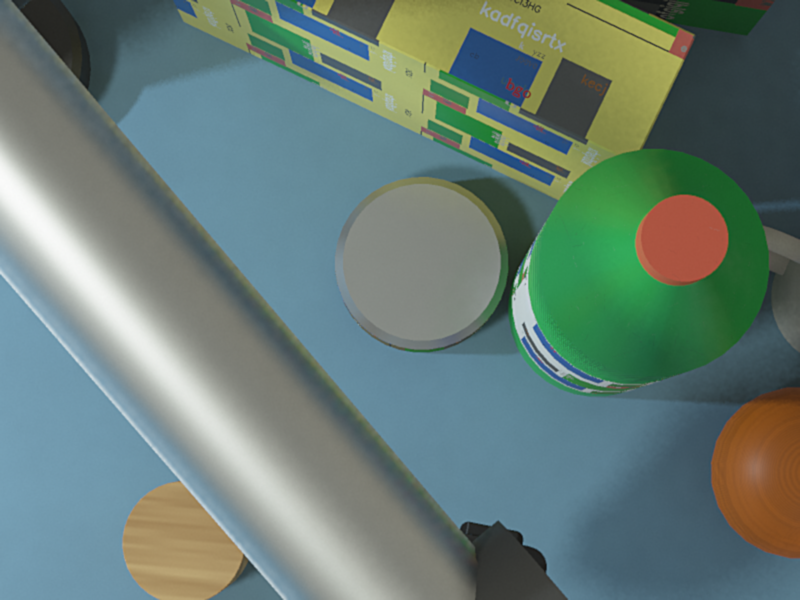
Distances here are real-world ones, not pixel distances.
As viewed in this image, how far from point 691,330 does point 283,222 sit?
31.7 centimetres

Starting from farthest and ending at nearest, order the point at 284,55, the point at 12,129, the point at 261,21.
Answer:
the point at 284,55, the point at 261,21, the point at 12,129

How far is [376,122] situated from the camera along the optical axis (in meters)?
0.98

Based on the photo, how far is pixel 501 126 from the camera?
2.820 ft

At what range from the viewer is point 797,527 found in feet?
2.94

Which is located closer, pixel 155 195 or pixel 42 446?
pixel 155 195

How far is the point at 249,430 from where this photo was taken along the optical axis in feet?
1.76

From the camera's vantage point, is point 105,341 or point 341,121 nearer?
point 105,341

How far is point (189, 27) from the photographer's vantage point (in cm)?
98.6

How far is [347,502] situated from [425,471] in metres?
0.43

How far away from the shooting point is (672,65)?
31.73 inches

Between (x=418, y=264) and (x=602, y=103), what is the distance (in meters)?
0.17

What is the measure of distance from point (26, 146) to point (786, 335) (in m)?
0.53

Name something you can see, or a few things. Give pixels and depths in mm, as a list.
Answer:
- can (421, 264): 940 mm
- bottle (639, 274): 688 mm

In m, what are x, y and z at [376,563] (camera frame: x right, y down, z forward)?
(-0.007, 0.074, 0.543)

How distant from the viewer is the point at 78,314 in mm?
533

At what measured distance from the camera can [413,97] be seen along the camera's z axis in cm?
89.1

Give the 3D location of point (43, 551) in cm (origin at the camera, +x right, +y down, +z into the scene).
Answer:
(-17.8, 12.6, 96.4)
